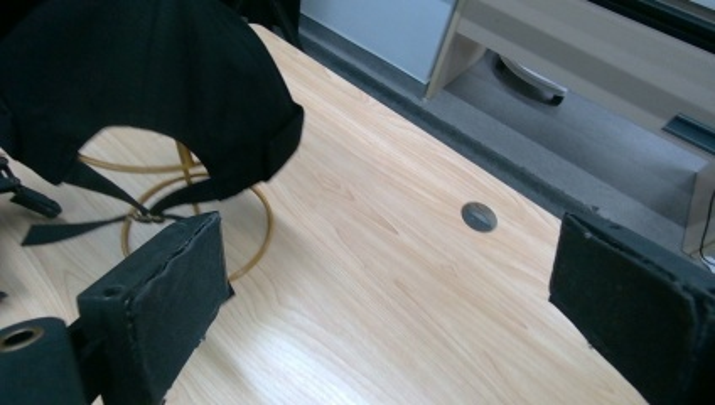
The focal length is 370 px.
between point 434,280 and the cap at 144,76 which is further from camera
Point 434,280
Point 274,157 — depth, in millimeters? A rough figure will do. Write numbers in words.
Two hundred seventy-two millimetres
Estimate depth: point 223,75. Measure in millimeters. A rough figure will do. Write numbers in words.
Two hundred twenty-six millimetres
Check which of point 478,71 and point 486,243 is farther from the camera.
Point 478,71
Tell me the distance between point 69,321 and the cap at 144,76. Measure in millimeters. A rough figure will do. Write numbers in words.
Two hundred fifty-six millimetres
the camera and point 403,218 more than 960 millimetres apart? Write 1 for yes and 0 for no.
0
What depth would a depth sensor at the camera report for point 69,321, in millimeters? A rough figure will do. Write numbers in words.
Three hundred twenty-eight millimetres
